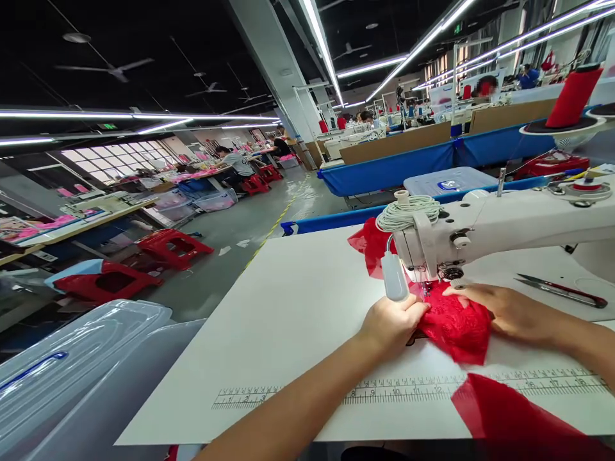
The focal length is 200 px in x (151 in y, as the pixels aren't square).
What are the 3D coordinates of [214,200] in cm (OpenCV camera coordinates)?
(-200.5, -91.7, 545.6)

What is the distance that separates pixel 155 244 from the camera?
9.777ft

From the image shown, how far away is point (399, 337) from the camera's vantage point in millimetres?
246

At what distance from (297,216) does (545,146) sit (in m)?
3.485

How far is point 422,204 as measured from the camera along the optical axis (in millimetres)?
208

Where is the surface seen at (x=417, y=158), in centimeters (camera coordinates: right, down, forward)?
(86.7, -77.3, 145.8)

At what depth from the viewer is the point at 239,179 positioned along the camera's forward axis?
567.6 centimetres

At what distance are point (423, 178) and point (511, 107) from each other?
123.4cm

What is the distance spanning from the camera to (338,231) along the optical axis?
25.43 inches

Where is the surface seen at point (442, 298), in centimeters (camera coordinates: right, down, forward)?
(22.7, 15.6, 30.0)

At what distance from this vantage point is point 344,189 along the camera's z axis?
1749 mm

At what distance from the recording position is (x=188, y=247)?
127.24 inches

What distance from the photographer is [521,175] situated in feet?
4.661

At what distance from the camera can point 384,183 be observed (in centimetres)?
167.2

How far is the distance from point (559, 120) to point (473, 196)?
298 mm
